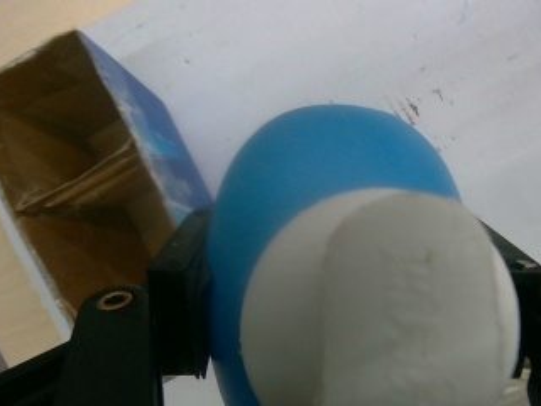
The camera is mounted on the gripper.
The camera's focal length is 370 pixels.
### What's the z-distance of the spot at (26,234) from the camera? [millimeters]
About 267mm from the camera.

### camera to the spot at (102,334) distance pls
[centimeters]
Maybe 6.3cm.

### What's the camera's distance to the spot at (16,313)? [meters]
The depth is 0.456m.

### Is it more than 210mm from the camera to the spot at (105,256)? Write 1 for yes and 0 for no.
1

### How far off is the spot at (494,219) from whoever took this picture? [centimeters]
I'd estimate 40.8cm.

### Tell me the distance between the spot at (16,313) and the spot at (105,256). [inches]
8.3in

